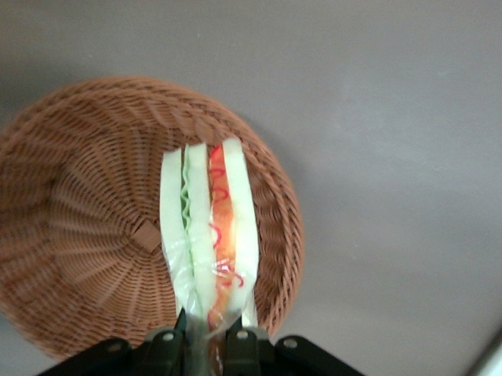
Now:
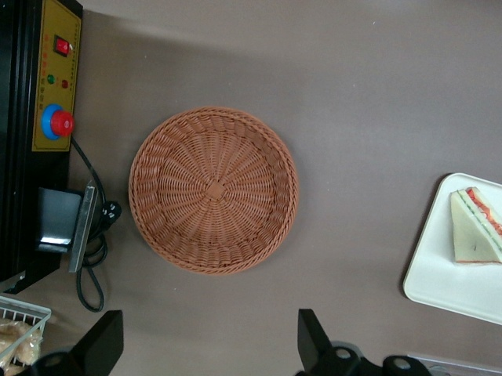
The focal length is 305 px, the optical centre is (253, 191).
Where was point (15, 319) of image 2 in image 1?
out of view
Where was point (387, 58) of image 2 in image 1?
out of view
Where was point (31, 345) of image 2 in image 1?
out of view
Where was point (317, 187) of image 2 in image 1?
[335, 251]
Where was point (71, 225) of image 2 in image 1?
out of view
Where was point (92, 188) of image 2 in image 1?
out of view
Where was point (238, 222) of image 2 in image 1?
hidden
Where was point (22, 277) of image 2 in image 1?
out of view
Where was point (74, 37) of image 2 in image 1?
out of view
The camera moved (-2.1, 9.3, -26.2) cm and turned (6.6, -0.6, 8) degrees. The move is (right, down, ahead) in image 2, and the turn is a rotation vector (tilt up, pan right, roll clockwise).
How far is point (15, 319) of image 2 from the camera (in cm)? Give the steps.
Same point in image 1: out of view, so can't triangulate
Depth by eye ≈ 59.1 cm
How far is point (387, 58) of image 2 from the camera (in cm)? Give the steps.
Same point in image 1: out of view, so can't triangulate
Depth by eye ≈ 54.0 cm
